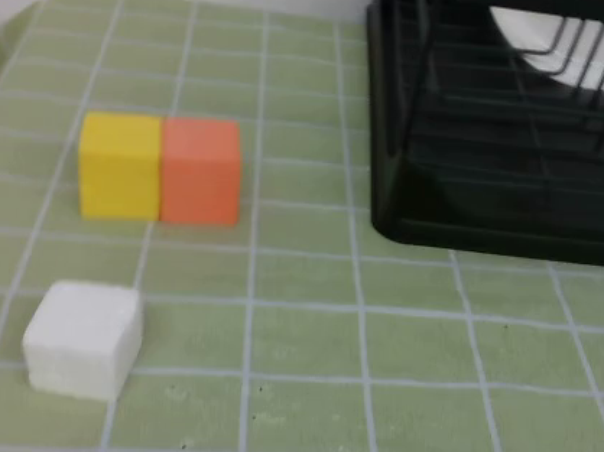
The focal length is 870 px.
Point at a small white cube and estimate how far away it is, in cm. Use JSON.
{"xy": [84, 334], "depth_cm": 32.0}
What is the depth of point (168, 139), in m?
0.41
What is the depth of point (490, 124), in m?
0.47
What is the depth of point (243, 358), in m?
0.36
